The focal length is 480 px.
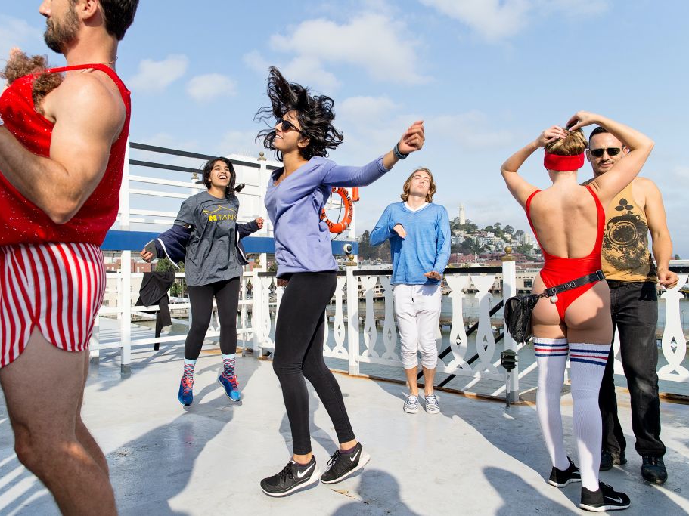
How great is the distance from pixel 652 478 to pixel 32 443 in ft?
8.17

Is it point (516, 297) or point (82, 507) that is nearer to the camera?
point (82, 507)

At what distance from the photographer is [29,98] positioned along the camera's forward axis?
1.13 meters

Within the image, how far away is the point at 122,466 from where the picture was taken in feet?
7.72

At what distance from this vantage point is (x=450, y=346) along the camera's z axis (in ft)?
13.9

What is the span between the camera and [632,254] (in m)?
2.52

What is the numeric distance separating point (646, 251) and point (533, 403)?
1.61m

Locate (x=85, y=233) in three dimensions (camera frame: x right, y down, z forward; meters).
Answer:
(-0.65, -0.06, 1.18)

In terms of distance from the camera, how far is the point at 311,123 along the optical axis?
2.39 metres

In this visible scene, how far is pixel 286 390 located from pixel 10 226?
4.66ft

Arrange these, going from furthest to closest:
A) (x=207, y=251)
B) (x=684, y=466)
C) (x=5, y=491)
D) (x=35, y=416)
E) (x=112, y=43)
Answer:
(x=207, y=251)
(x=684, y=466)
(x=5, y=491)
(x=112, y=43)
(x=35, y=416)

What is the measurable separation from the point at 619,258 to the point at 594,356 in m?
0.72

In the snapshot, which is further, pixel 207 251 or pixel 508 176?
pixel 207 251

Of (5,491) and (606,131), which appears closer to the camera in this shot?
(5,491)

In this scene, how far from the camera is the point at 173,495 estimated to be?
2044 millimetres

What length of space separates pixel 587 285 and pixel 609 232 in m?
0.67

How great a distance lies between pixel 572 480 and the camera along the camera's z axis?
86.1 inches

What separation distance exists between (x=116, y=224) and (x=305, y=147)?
10.8 ft

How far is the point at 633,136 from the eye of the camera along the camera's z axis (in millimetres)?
2095

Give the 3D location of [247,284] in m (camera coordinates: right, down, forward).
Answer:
(-1.36, 0.37, 6.69)

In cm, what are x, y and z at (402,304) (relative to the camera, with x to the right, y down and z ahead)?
(45, 36, 372)

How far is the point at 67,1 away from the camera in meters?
1.18

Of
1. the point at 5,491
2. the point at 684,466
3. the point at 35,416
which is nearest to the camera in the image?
the point at 35,416
